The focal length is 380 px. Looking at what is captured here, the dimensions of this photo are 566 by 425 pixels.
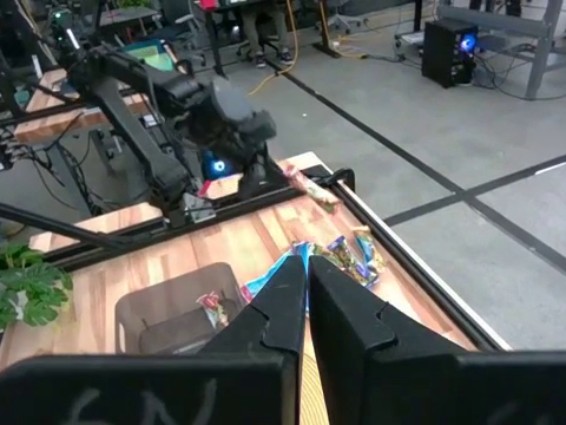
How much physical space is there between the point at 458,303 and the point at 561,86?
3462 millimetres

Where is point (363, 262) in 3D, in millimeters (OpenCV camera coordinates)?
(150, 93, 720)

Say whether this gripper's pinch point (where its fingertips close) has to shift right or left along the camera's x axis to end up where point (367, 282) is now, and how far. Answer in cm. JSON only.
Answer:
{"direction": "right", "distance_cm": 13.7}

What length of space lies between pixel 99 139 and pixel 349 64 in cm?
289.7

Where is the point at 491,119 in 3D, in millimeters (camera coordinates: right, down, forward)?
(1565, -697, 2899)

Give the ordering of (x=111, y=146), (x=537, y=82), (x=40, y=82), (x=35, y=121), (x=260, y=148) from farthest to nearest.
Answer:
(x=537, y=82) → (x=111, y=146) → (x=40, y=82) → (x=35, y=121) → (x=260, y=148)

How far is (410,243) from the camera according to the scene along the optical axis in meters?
1.958

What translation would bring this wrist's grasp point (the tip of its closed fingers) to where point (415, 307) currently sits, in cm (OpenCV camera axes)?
(20.9, 13.8, 52.5)

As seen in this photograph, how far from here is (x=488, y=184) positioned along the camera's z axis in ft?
7.447

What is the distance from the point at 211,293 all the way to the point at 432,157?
7.457 ft

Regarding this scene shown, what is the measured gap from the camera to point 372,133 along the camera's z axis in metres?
2.971

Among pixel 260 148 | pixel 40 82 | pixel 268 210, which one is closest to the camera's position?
pixel 260 148

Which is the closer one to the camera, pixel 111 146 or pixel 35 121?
pixel 35 121

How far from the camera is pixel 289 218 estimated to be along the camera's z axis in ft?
2.838

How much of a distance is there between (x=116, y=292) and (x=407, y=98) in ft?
10.552

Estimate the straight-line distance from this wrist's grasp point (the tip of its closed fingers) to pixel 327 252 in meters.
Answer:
0.627

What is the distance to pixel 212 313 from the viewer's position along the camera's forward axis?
0.650 metres

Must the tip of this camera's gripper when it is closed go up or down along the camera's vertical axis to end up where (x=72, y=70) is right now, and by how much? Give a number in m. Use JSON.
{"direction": "up", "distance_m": 0.282}

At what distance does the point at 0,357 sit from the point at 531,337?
5.474 ft

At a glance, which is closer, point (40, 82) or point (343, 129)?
point (40, 82)

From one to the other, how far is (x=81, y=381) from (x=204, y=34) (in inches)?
208.10

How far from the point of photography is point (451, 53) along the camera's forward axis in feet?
10.776

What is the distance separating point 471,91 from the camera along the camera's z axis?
3.336 meters

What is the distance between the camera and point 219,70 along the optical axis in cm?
461.7

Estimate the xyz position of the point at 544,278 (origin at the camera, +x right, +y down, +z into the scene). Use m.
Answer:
(1.137, 0.285, 1.683)

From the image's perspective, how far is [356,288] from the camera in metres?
0.084

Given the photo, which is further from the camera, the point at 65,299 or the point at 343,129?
the point at 343,129
